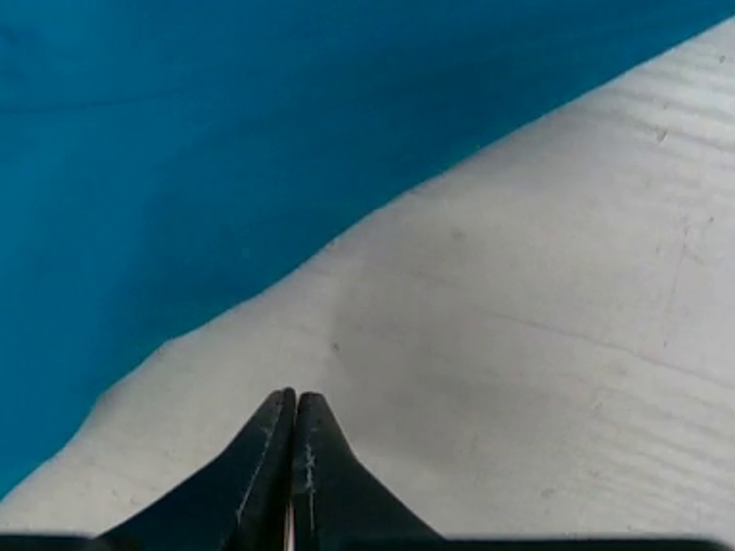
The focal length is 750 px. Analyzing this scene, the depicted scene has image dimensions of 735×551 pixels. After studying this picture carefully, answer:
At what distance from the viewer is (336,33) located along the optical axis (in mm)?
153

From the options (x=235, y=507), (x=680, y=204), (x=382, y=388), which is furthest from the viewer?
(x=382, y=388)

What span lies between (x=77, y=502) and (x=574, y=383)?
132mm

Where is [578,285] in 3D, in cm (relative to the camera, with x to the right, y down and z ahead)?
(4.3, 0.2, 15.7)

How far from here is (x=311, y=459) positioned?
0.336ft

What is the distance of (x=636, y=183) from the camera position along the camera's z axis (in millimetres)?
151

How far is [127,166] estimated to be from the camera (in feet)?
0.543

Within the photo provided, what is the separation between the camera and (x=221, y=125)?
0.527ft

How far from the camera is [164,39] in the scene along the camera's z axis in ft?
0.524

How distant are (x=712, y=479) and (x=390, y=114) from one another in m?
0.102

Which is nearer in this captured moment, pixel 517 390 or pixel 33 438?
pixel 517 390

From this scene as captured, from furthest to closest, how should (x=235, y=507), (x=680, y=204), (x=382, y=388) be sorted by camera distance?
(x=382, y=388) > (x=680, y=204) > (x=235, y=507)

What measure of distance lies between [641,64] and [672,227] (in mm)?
32

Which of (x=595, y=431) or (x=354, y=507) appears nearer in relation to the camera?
(x=354, y=507)

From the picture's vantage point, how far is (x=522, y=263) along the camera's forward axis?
159 millimetres

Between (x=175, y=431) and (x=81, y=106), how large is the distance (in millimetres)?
80

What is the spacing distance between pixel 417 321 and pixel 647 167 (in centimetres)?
5.6

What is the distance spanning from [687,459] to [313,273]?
0.090 metres

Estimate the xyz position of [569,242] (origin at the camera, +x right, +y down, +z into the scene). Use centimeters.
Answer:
(4.1, -0.6, 15.6)

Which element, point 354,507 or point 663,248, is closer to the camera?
point 354,507

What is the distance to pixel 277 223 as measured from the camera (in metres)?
0.163

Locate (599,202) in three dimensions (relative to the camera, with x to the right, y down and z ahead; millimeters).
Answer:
(46, -14, 153)

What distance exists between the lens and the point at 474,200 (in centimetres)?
15.8
